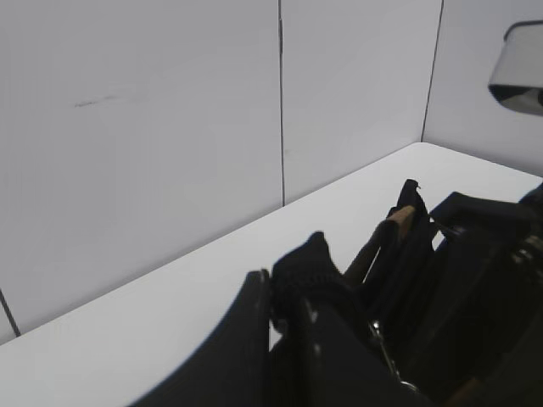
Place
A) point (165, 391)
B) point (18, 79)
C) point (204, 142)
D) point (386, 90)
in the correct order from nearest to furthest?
point (165, 391) → point (18, 79) → point (204, 142) → point (386, 90)

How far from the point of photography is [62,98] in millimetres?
397

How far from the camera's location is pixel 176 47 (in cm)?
45.3

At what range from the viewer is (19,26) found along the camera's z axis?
1.162 feet

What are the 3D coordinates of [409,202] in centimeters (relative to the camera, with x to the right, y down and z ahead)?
(10.8, 0.8, 33.2)

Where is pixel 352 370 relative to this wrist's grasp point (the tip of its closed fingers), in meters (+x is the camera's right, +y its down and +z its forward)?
(0.011, -0.002, -0.048)

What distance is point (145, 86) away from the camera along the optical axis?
445mm

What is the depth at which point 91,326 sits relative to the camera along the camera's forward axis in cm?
45.0

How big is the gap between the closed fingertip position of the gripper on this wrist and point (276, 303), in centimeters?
2.3

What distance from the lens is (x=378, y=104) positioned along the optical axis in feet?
2.38

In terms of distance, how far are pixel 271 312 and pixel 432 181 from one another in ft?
2.15

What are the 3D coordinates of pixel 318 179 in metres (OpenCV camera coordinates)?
(0.075, -0.021, 0.695)

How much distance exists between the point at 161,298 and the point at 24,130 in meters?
0.23

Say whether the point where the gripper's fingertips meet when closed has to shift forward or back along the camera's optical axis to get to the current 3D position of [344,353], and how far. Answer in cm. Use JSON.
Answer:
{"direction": "back", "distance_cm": 4.2}

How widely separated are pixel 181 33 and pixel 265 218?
0.28 meters

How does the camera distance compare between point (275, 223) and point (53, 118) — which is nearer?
point (53, 118)

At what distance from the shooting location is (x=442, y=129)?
0.83m

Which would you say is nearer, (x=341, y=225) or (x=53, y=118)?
(x=53, y=118)

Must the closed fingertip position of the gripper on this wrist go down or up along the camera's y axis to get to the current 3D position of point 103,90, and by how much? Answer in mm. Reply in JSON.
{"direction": "up", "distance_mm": 134}

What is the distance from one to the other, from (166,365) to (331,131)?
423 mm

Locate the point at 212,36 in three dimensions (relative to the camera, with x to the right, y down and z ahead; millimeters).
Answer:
(-70, -177, 475)

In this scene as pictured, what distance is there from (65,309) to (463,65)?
734 mm

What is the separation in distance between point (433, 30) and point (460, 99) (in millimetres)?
134

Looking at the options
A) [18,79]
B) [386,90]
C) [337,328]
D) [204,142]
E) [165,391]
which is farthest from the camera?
[386,90]

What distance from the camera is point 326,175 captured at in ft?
2.31

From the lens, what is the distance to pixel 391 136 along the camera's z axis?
2.588 feet

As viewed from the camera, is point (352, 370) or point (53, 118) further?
point (53, 118)
